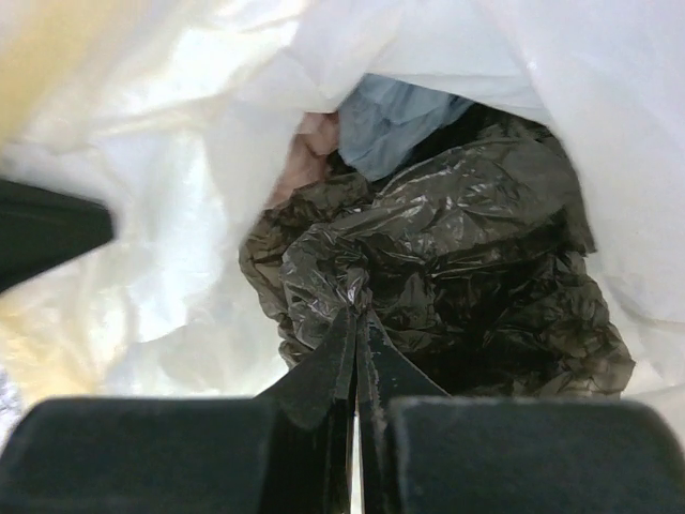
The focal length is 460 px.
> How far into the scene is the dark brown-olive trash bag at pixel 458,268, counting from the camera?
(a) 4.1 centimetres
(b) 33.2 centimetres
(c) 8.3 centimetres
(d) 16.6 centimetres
(d) 16.6 centimetres
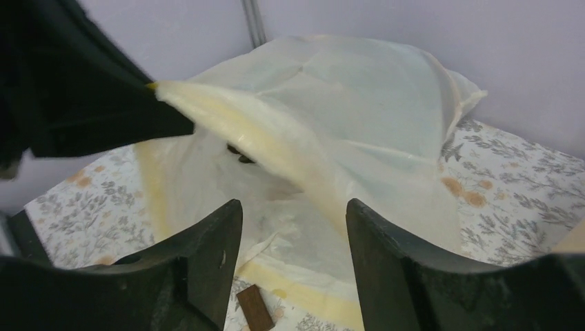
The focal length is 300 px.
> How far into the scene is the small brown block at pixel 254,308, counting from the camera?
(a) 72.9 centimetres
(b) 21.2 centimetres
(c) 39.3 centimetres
(c) 39.3 centimetres
